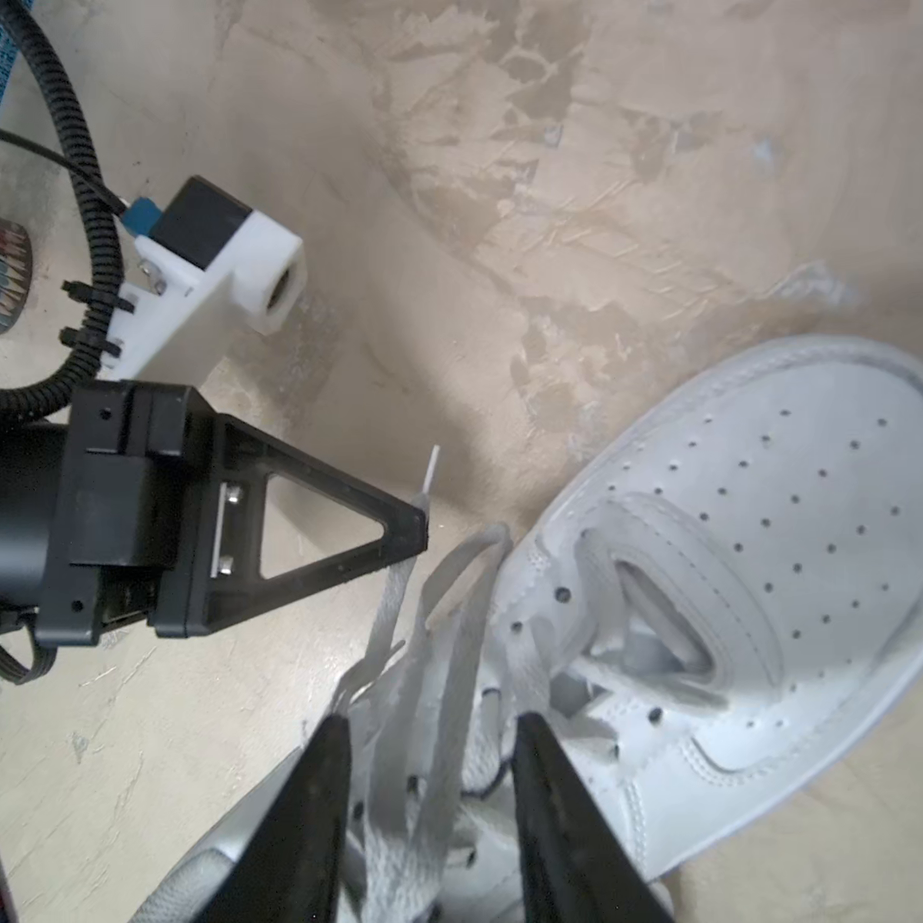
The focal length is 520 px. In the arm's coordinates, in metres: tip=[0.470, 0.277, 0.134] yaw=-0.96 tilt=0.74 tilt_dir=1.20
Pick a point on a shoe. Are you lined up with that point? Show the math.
Shoe: pixel (714, 613)
Where the gripper would land, going straight down: (474, 710)
Gap right in the image ≈ 0.048 m
Gap up in the image ≈ 0.020 m
Image right, in the arm's axes = (cos(yaw), sin(yaw)) = (cos(-0.96), sin(-0.96)) = (0.574, -0.819)
Image up, in the arm's axes = (-sin(yaw), cos(yaw)) = (0.819, 0.574)
Move = gap right × image right + gap up × image up = 0.048 × (0.574, -0.819) + 0.020 × (0.819, 0.574) = (0.044, -0.028) m
Goal = tip + move = (0.470, 0.277) + (0.044, -0.028) = (0.514, 0.249) m
Distance to move = √(0.044² + (-0.028)²) = 0.052 m
Lined up (within 0.02 m)? 0.052 ≥ 0.02, so no
